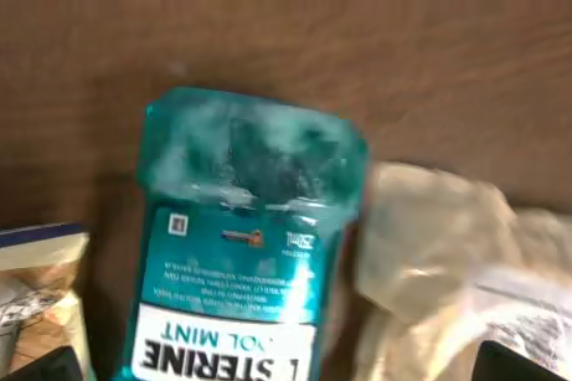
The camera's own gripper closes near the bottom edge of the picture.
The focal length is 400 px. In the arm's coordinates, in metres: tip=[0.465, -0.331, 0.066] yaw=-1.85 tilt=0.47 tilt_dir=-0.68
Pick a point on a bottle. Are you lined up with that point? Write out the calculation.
Bottle: pixel (236, 273)
Where the gripper would land: (258, 330)
Offset right in the picture ≈ -0.007 m
Offset up in the picture ≈ 0.018 m
Picture right, in the arm's axes = (cos(yaw), sin(yaw)) = (cos(-1.85), sin(-1.85)) = (-0.276, -0.961)
Picture up, in the arm's axes = (-sin(yaw), cos(yaw)) = (0.961, -0.276)
Move = offset right × picture right + offset up × picture up = -0.007 × (-0.276, -0.961) + 0.018 × (0.961, -0.276) = (0.019, 0.002) m
New position = tip + move = (0.465, -0.331) + (0.019, 0.002) = (0.484, -0.329) m
Length of the move = √(0.019² + 0.002²) = 0.019 m
Lined up (within 0.02 m)? 0.019 < 0.02, so yes
